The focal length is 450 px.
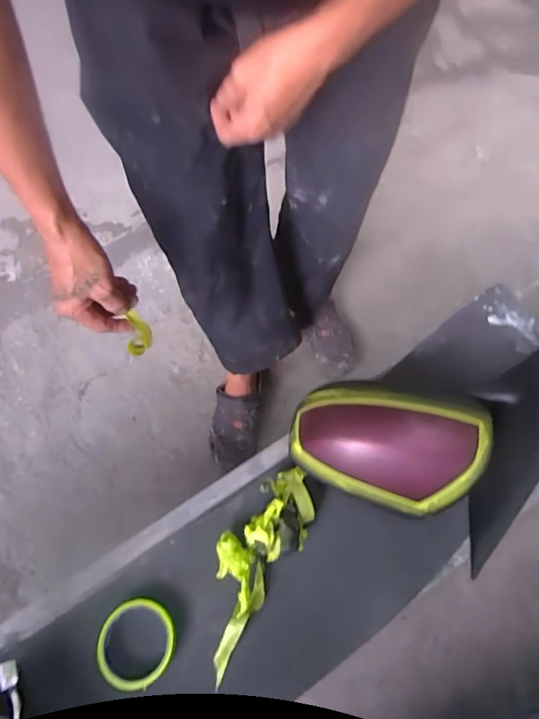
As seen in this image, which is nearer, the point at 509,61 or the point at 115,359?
the point at 115,359

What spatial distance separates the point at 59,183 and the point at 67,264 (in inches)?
3.05

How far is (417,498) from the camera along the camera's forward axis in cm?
55.0

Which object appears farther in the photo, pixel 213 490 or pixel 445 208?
pixel 445 208

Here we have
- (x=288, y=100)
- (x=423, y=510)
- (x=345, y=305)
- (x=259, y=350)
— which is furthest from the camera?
(x=345, y=305)

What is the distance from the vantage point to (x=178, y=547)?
0.59 m

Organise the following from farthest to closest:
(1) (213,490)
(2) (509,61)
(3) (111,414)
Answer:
(2) (509,61)
(3) (111,414)
(1) (213,490)

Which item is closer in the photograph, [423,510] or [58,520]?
[423,510]

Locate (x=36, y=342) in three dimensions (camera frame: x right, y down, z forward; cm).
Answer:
(-59.5, -4.4, 114.6)

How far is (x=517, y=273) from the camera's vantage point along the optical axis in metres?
1.17

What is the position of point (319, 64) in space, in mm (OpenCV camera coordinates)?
(45, -262, 399)

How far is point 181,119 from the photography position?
494mm

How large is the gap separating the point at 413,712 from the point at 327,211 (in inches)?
33.19

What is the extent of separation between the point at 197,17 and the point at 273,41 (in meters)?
0.09

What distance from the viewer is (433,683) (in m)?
0.79

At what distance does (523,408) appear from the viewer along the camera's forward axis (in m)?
0.54

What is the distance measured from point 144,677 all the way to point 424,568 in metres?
0.37

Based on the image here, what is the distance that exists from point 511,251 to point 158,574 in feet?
3.83

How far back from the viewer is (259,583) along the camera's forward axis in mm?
561

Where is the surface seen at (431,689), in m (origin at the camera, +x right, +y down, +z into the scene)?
(0.282, 0.575, 0.783)

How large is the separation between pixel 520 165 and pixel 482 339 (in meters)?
1.00

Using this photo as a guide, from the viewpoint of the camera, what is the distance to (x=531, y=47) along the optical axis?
1.74 metres

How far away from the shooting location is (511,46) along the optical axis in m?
1.74
